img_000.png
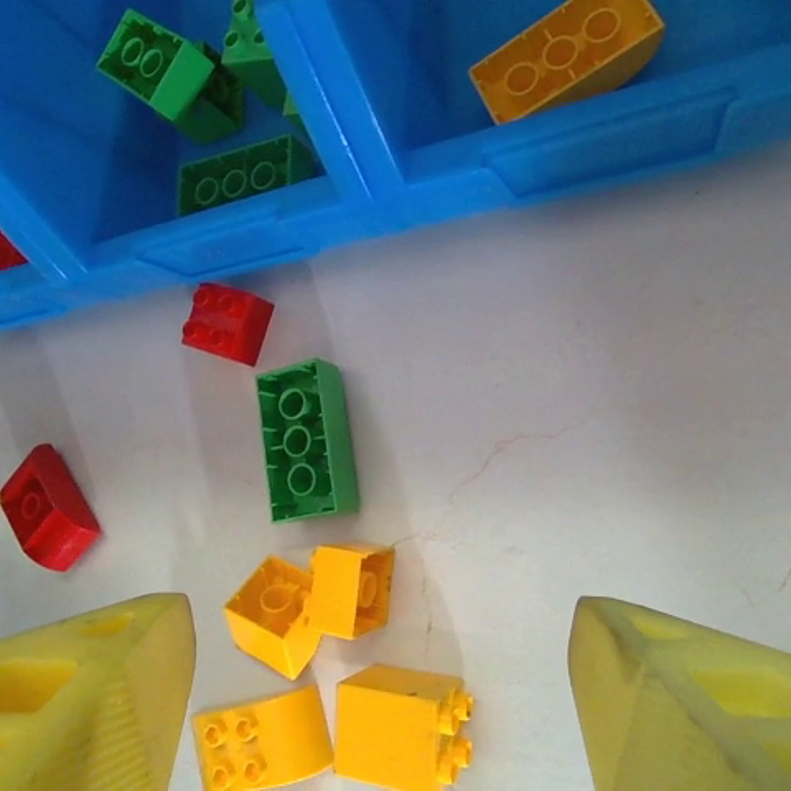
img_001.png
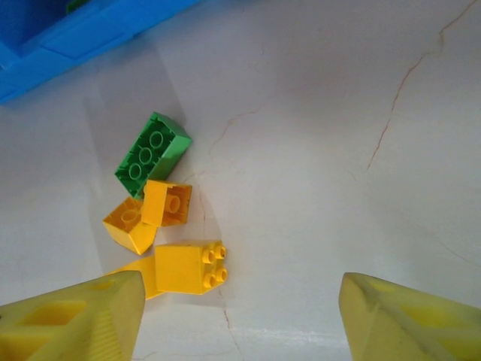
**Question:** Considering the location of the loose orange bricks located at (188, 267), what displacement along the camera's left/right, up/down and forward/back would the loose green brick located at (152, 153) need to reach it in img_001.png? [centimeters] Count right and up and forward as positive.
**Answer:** [3.3, -7.9, -3.2]

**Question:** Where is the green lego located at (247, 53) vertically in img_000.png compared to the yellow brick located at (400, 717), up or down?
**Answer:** up

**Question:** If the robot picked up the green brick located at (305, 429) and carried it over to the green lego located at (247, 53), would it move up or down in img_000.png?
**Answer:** up

